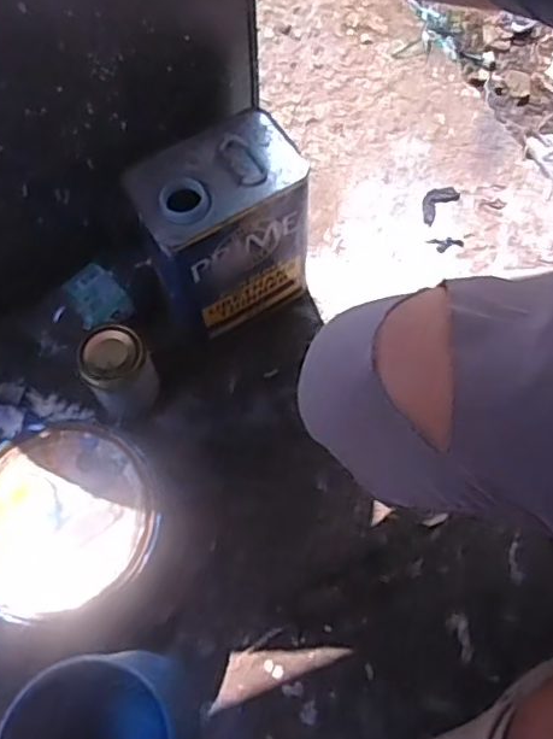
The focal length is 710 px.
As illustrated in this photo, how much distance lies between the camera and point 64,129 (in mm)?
643

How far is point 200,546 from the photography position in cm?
79.9

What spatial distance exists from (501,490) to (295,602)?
14.51 inches

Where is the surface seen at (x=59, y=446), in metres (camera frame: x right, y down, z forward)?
(-0.185, 0.062, 0.625)

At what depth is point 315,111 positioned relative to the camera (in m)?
1.011

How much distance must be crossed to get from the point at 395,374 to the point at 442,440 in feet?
0.182

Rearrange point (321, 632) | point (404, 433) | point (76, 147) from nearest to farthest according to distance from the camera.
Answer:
point (404, 433), point (76, 147), point (321, 632)

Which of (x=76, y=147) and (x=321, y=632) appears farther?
(x=321, y=632)

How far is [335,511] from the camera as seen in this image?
0.820 metres

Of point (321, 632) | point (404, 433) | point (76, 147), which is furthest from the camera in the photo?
point (321, 632)

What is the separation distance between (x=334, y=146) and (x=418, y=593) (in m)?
0.601

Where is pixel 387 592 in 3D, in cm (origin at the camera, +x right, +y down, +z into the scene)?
(12.4, 24.0, 80.0)

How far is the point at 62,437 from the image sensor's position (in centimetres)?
62.7

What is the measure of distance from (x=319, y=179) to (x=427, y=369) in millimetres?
534

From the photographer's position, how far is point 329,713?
75.8 centimetres

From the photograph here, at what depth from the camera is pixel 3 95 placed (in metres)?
0.577

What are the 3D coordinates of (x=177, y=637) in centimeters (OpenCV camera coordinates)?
(-10.1, 27.3, 77.1)

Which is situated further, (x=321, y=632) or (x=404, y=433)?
(x=321, y=632)

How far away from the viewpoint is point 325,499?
823 mm

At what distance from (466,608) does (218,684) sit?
27.5cm

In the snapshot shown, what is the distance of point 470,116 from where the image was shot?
3.320 feet

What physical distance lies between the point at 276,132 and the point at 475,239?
1.209ft
